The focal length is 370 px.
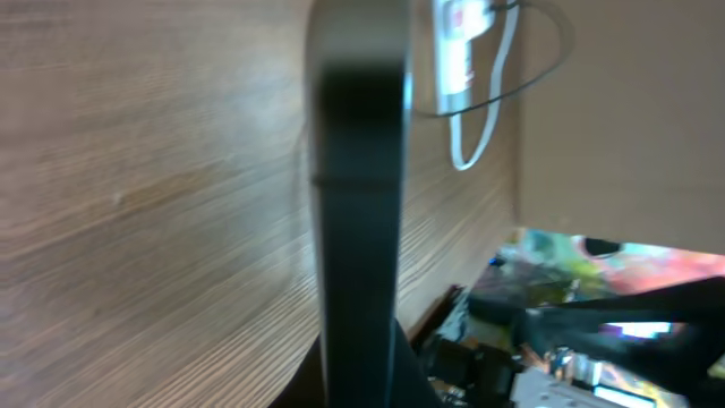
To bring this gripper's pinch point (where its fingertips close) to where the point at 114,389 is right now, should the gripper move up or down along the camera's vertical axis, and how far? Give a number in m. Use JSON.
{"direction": "down", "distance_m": 0.085}

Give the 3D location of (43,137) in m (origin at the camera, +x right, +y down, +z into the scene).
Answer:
(-0.167, -0.035, 0.189)

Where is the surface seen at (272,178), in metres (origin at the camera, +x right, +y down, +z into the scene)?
(-0.077, -0.022, 0.311)

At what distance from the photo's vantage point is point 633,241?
81.7cm

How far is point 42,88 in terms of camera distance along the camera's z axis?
18.6 cm

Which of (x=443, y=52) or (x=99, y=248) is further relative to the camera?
(x=443, y=52)

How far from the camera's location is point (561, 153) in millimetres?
834

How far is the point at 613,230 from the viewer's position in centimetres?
83.3

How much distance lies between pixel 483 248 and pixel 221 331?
609 mm

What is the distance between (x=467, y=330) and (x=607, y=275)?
2.139 m

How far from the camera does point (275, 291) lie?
1.092 feet

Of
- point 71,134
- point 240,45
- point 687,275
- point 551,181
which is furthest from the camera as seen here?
point 687,275

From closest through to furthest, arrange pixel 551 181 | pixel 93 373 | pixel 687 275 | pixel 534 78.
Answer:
pixel 93 373, pixel 534 78, pixel 551 181, pixel 687 275

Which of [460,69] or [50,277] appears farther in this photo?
[460,69]

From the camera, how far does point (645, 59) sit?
69.1 centimetres

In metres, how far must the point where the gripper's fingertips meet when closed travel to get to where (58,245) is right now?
0.198

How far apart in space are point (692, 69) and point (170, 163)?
2.842 feet

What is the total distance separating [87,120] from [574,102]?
0.856m

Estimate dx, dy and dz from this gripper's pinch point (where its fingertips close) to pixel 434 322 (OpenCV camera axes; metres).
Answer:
(0.119, 0.161, 0.513)

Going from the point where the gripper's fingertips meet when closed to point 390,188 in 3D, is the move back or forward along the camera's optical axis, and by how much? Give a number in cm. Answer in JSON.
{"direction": "back", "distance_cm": 5.0}

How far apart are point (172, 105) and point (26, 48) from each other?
7.3cm

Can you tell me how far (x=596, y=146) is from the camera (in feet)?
2.581

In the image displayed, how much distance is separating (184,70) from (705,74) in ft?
2.801

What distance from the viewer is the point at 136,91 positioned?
8.68 inches

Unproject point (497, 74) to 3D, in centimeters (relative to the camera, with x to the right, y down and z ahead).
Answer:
(25.5, -24.8, 69.5)

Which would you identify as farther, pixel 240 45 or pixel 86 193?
pixel 240 45

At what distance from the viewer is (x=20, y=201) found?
0.186 m
